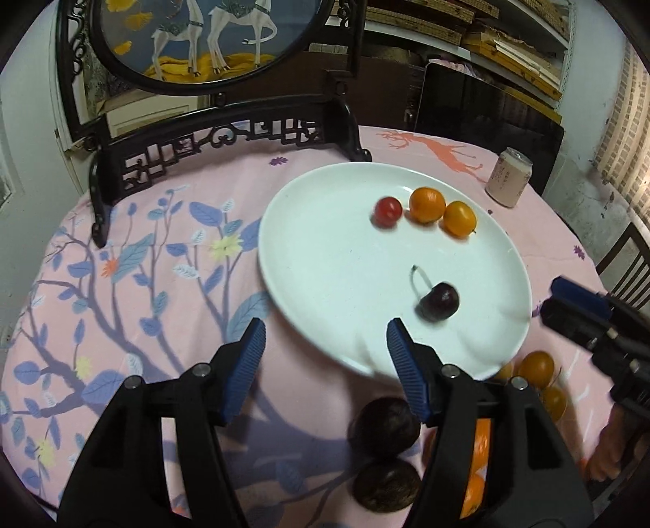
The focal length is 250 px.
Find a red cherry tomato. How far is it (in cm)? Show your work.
Position in the image: (389, 208)
Edges: (374, 211), (402, 213)
Span in pixels = √((402 - 374)² + (213 - 211)²) = 28 px
Actual span ≈ 2.8 cm
Distance = focal length × actual span / span in pixels = 250 × 2.8 / 28 = 25.0 cm
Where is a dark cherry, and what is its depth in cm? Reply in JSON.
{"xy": [441, 303], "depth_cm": 17.0}
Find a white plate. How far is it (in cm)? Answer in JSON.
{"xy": [337, 275], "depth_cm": 20.2}
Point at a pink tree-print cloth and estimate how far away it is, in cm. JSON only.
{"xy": [174, 286], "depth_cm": 18.4}
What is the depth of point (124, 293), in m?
0.172
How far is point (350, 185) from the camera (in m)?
0.271
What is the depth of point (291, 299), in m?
0.158
